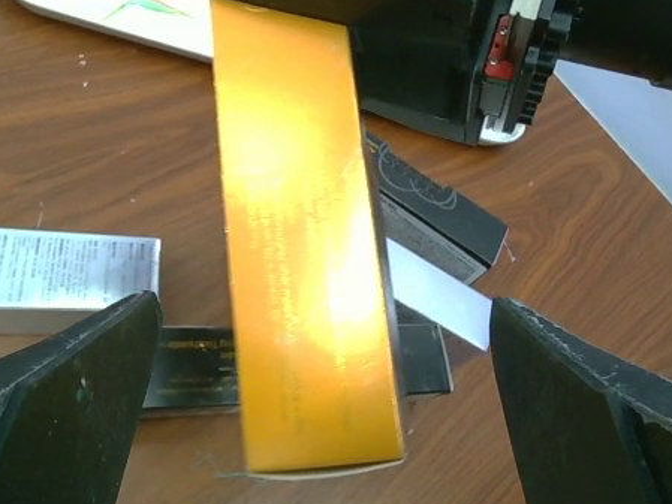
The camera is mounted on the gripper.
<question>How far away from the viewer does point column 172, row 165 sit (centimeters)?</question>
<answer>Roughly 39.6 cm.</answer>
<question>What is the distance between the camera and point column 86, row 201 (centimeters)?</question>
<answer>Roughly 36.3 cm.</answer>
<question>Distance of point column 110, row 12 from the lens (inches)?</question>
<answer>Roughly 16.9 in.</answer>
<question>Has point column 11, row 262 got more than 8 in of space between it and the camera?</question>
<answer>Yes.</answer>
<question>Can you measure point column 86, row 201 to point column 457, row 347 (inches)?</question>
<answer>Roughly 9.8 in.</answer>
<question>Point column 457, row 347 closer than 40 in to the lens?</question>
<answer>Yes.</answer>
